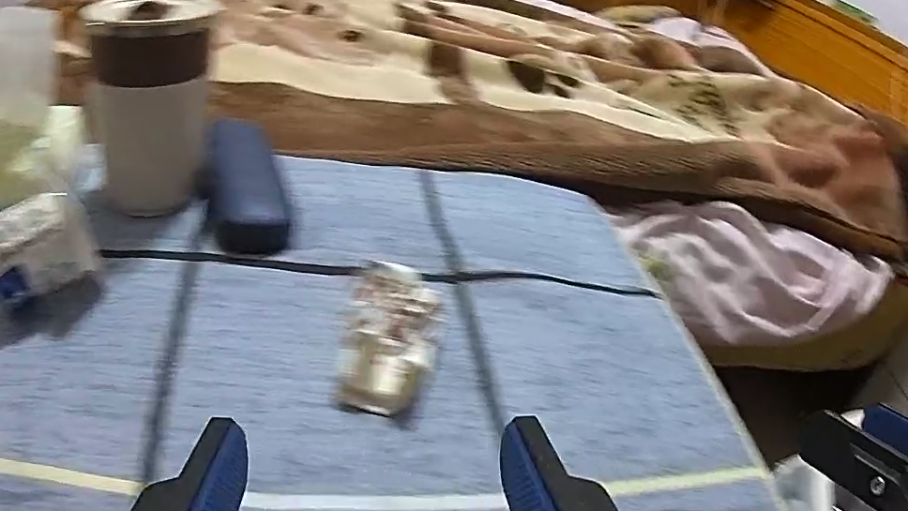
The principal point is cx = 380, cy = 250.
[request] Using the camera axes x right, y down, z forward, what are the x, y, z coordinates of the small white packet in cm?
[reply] (-17.0, -1.5, 25.1)
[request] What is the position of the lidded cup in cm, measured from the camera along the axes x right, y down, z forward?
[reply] (-13.5, -10.4, 30.8)
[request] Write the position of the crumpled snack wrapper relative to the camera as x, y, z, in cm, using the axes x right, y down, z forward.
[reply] (0.6, 2.7, 26.3)
